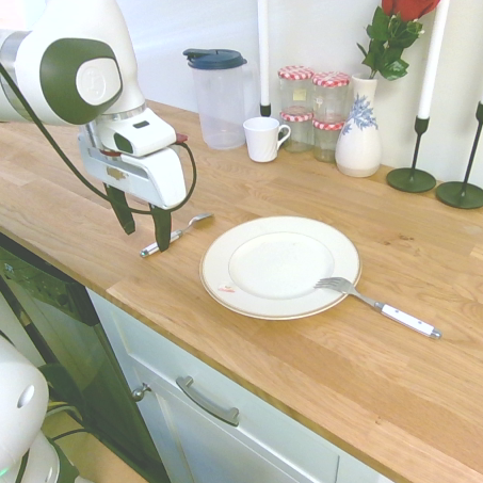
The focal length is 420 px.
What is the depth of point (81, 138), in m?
0.616
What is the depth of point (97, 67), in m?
0.445
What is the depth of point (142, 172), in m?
0.568
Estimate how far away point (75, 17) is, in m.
0.445
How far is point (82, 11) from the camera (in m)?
0.453
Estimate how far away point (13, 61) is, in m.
0.412
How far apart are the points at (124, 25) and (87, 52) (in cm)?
10.3
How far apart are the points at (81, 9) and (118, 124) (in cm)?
12.7
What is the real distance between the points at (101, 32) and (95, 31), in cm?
0.9
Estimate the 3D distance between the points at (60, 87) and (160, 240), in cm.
26.8
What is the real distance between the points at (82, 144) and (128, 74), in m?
0.162
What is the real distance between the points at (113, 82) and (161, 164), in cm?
11.0
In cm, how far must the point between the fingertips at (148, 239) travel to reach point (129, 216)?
5.0
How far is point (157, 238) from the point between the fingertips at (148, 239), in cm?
5.2
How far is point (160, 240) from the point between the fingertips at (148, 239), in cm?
5.6
